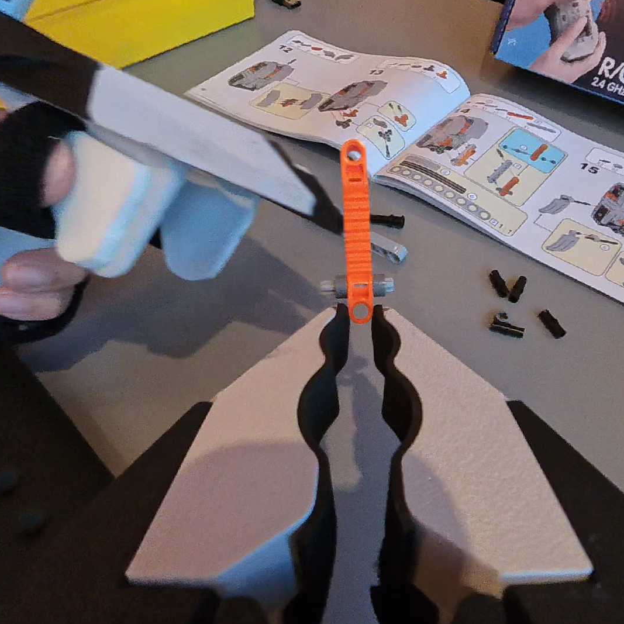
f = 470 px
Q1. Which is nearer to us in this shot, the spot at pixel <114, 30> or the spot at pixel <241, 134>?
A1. The spot at pixel <241, 134>

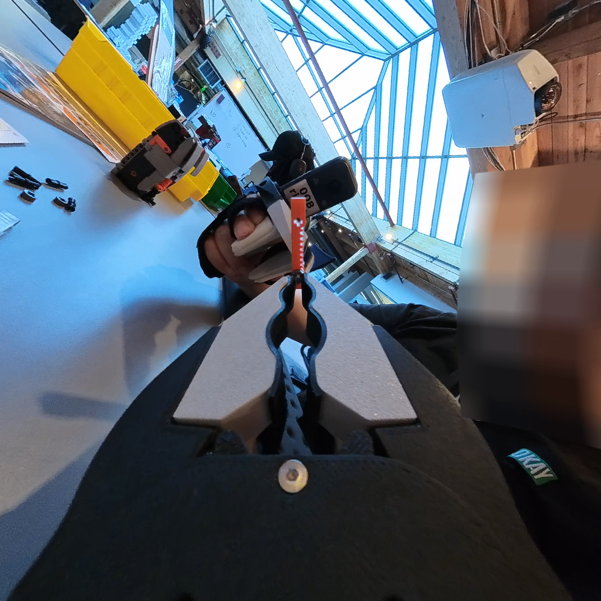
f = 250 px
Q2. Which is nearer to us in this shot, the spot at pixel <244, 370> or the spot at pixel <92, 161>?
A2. The spot at pixel <244, 370>

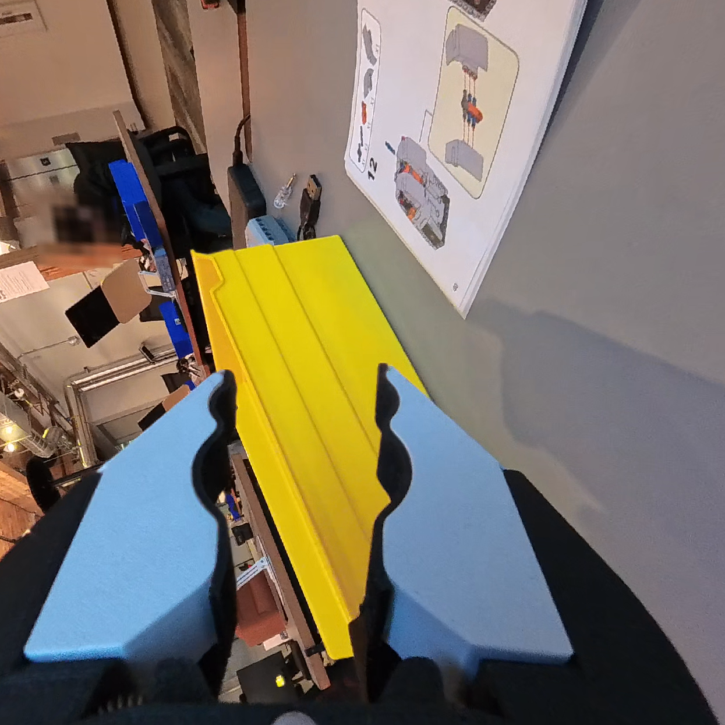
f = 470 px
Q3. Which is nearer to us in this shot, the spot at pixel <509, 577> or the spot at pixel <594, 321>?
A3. The spot at pixel <509, 577>

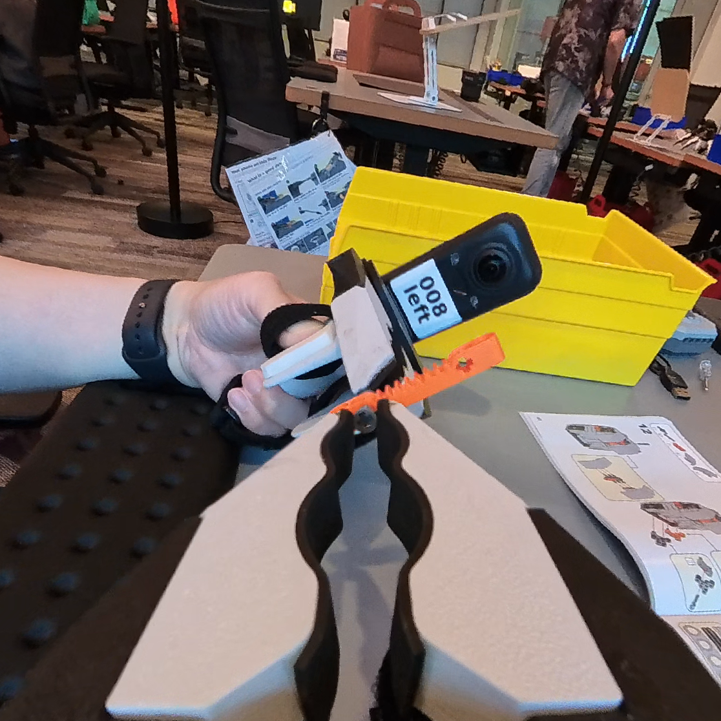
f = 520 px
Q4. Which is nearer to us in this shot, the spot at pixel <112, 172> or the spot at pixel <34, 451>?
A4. The spot at pixel <34, 451>

